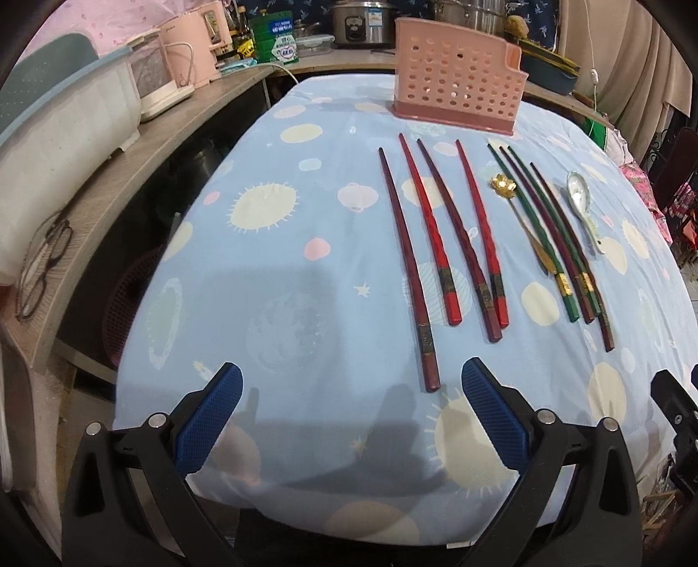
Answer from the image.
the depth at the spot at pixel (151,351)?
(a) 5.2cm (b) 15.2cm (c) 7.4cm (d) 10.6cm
b
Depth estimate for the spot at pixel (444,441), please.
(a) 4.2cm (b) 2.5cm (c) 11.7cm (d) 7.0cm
c
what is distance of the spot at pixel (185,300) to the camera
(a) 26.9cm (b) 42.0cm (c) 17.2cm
c
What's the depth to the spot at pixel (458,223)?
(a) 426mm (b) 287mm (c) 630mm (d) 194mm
d
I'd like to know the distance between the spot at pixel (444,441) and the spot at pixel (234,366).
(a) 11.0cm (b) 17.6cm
a
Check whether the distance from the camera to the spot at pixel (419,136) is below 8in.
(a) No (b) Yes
a
